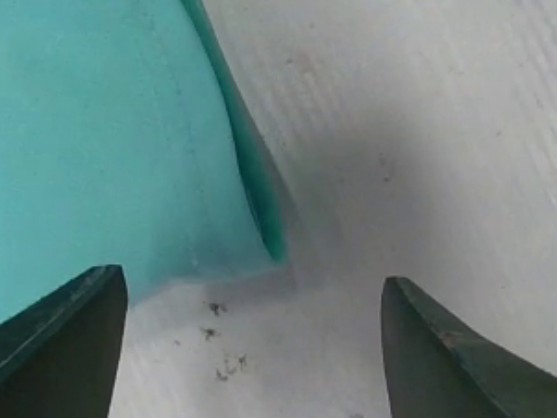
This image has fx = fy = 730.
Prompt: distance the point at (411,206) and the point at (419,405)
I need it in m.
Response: 0.074 meters

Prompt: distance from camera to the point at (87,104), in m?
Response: 0.190 meters

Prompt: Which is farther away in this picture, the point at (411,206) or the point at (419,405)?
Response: the point at (411,206)

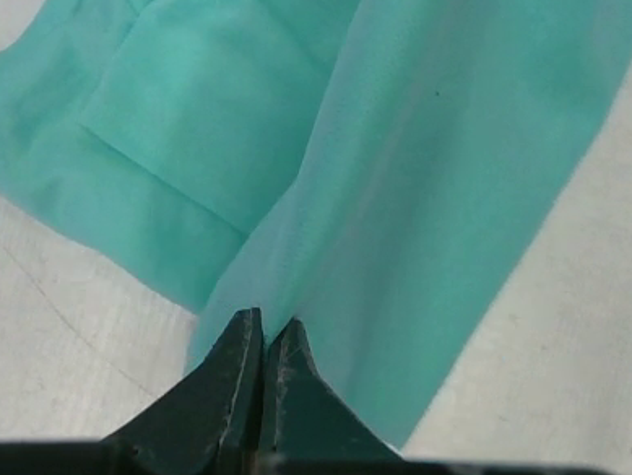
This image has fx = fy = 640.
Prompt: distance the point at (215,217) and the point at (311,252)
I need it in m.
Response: 0.138 meters

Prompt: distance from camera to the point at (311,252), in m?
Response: 0.139 meters

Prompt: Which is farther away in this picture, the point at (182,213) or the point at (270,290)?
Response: the point at (182,213)

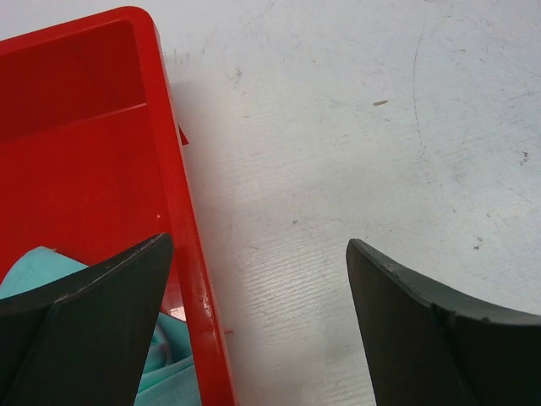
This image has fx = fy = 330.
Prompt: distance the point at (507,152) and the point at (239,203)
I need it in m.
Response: 0.205 meters

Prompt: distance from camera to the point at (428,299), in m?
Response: 0.080 meters

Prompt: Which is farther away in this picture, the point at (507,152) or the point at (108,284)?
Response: the point at (507,152)

